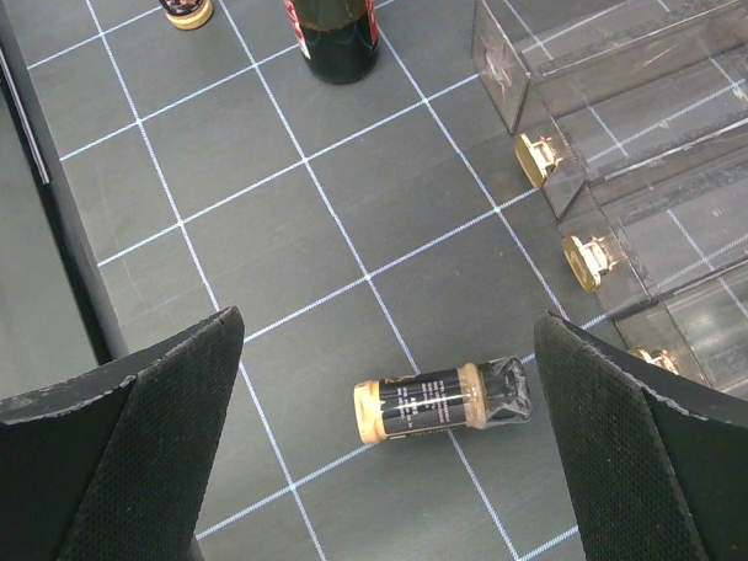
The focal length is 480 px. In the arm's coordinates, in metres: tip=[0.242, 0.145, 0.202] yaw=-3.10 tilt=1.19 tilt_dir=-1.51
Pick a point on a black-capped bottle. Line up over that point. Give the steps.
Black-capped bottle: pixel (329, 4)
Where the gripper would land: (402, 373)
Offset right in the picture ~ -0.047 m
Offset up in the picture ~ 0.234 m
Picture right, in the arm's axes = (cos(yaw), sin(yaw)) = (cos(-3.10), sin(-3.10)) = (-0.999, -0.042)
Picture up, in the arm's axes = (-sin(yaw), cos(yaw)) = (0.042, -0.999)
Move = offset right * picture right + offset up * picture up = -0.047 * (-0.999, -0.042) + 0.234 * (0.042, -0.999) = (0.057, -0.232) m
Goal = tip + move = (0.242, 0.145) + (0.057, -0.232) = (0.299, -0.087) m
Length of the move = sqrt(0.057**2 + (-0.232)**2) = 0.239 m
Already lined up (within 0.02 m)? 0.239 >= 0.02, so no
